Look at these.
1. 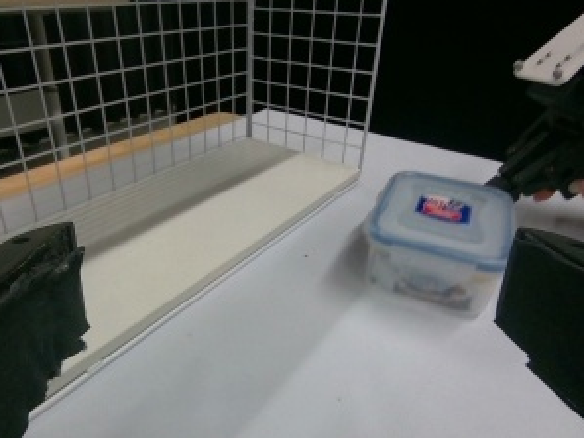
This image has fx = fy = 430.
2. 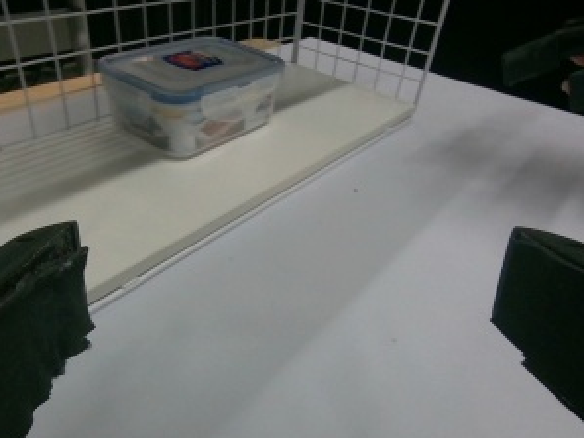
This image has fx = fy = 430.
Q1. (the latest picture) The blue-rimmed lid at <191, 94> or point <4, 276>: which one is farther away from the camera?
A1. The blue-rimmed lid at <191, 94>.

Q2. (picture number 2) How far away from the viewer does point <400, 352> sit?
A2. 209 millimetres.

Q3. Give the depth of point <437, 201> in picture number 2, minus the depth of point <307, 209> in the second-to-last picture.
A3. -69 millimetres.

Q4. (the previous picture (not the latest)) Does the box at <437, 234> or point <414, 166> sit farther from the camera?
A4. Point <414, 166>.

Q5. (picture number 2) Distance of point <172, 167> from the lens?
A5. 288 millimetres.

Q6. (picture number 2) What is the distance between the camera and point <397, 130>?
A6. 421 millimetres.

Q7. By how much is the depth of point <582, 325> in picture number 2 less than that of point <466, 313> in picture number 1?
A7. 224 millimetres.

